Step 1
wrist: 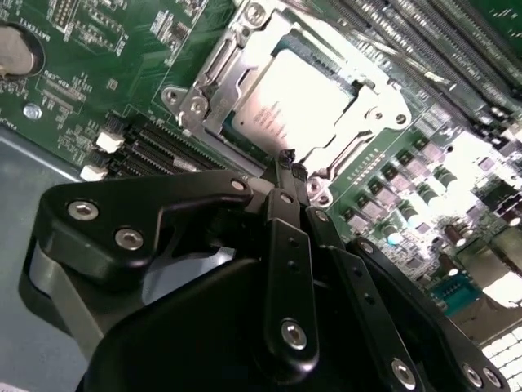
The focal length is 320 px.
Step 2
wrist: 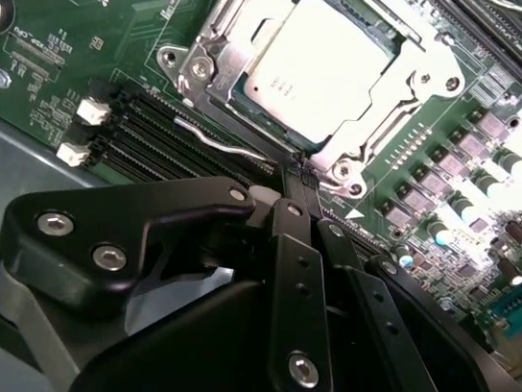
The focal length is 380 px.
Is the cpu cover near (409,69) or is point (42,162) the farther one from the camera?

point (42,162)

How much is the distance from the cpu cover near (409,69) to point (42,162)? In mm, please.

152

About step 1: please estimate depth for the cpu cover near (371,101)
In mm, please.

145

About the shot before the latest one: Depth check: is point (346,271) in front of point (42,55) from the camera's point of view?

yep

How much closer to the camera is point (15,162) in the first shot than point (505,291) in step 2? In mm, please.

28

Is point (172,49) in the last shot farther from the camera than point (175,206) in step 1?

yep

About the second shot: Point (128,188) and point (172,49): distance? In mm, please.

75

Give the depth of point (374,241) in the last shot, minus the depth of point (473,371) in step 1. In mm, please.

103

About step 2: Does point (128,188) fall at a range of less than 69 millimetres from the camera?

nope

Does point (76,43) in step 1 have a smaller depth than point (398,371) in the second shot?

nope

